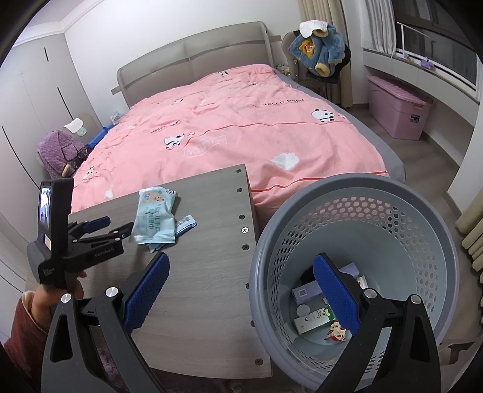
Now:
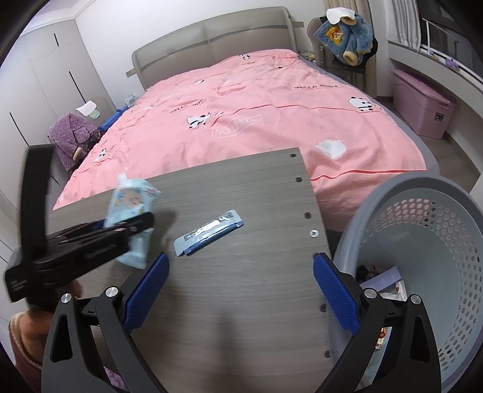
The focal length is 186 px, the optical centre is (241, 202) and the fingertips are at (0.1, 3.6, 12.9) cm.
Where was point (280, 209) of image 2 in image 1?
[223, 213]
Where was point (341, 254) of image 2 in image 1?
[258, 247]
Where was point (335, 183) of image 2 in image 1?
[286, 191]
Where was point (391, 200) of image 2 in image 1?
[318, 200]
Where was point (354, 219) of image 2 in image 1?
[272, 218]
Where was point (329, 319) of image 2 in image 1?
[249, 292]
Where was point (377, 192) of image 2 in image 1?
[297, 195]
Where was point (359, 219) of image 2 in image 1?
[274, 218]
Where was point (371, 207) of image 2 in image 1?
[287, 208]
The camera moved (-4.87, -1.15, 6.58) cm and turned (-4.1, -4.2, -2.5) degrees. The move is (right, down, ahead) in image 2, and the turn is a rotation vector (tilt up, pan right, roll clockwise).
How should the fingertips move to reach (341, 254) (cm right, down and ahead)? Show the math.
Same point in image 1: (258, 247)
Lens distortion: too large to triangulate
Depth by eye ~ 13.0 cm
Right of the camera ~ 8.0 cm
Down from the camera ~ 4.2 cm
From the fingertips = (right, down, depth) - fingertips = (8.0, 4.2, 13.0) - (0.1, 3.6, 12.9) = (7.9, 0.6, 0.1) cm
Between the fingers? no
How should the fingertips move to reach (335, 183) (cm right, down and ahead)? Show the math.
Same point in image 1: (286, 191)
Lens distortion: too large to triangulate
Depth by eye ~ 31.9 cm
Right of the camera ~ 17.8 cm
Down from the camera ~ -3.6 cm
From the fingertips = (right, down, depth) - fingertips = (17.8, -3.6, 31.9) - (0.1, 3.6, 12.9) = (17.7, -7.2, 19.0) cm
Between the fingers? no
